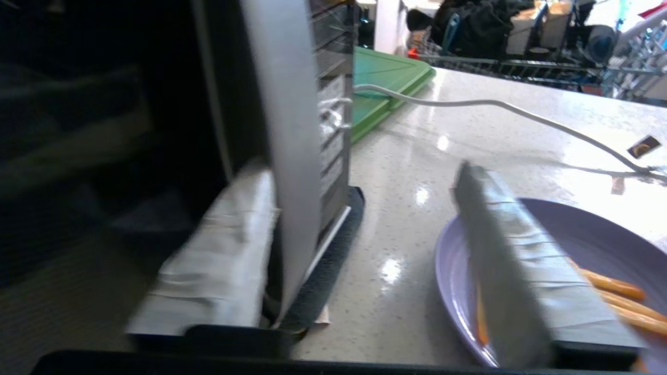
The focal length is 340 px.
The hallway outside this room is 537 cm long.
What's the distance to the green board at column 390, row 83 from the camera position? ~525 mm.
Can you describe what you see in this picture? My two tape-wrapped gripper fingers are over a pale speckled counter, with a dark appliance-like object on the left, a purple plate holding orange-brown sticks on the right, and a green board and a pale cable farther back.
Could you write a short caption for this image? A robot gripper reaches over a speckled counter beside a purple plate.
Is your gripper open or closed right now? My gripper is open.
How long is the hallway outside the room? 537 cm
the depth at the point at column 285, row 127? ~104 mm.
